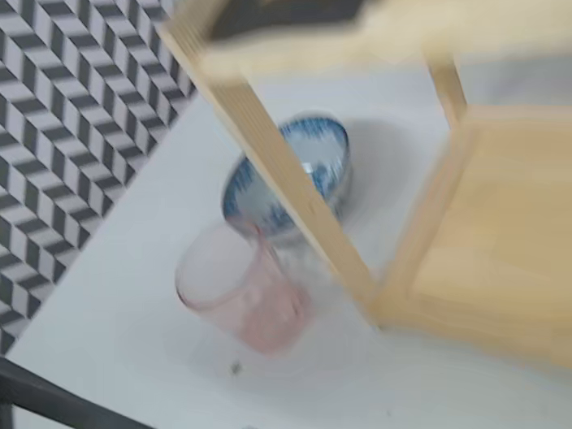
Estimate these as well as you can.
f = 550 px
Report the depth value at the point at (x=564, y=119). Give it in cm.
About 37.5 cm.
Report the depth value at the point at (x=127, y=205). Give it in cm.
About 63.8 cm.
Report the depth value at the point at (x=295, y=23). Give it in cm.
About 20.5 cm.
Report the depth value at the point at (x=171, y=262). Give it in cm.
About 53.0 cm.
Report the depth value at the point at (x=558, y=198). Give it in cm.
About 34.1 cm.
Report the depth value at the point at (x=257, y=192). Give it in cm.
About 49.4 cm.
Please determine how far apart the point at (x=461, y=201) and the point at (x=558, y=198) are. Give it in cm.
Somewhere around 6.0 cm.
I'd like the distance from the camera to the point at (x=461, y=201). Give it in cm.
Approximately 37.6 cm.
